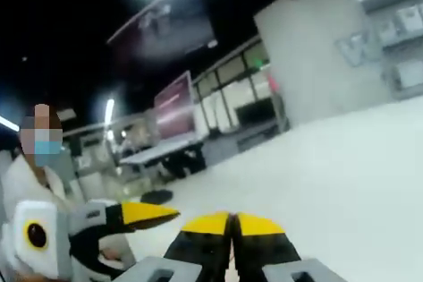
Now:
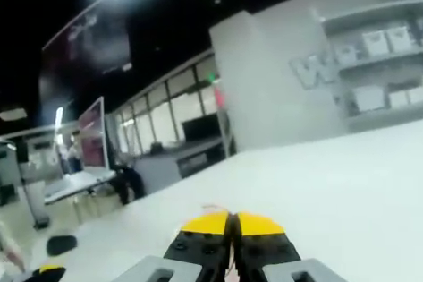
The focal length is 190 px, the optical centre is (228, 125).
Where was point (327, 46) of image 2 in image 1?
[368, 24]
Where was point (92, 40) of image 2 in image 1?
[169, 25]
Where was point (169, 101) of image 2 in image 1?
[220, 89]
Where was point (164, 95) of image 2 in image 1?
[214, 83]
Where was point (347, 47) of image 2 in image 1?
[386, 24]
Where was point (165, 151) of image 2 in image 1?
[224, 135]
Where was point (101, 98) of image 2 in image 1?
[187, 72]
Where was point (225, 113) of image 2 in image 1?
[279, 97]
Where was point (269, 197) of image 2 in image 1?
[341, 143]
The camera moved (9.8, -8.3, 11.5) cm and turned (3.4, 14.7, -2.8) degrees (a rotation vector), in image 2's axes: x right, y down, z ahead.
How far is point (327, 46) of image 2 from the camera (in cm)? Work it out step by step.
In image 1: (368, 24)
Lens distortion: too large to triangulate
Estimated depth ≈ 168.7 cm
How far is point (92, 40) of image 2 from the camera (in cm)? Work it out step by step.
In image 1: (169, 25)
Lens distortion: too large to triangulate
Estimated depth ≈ 50.1 cm
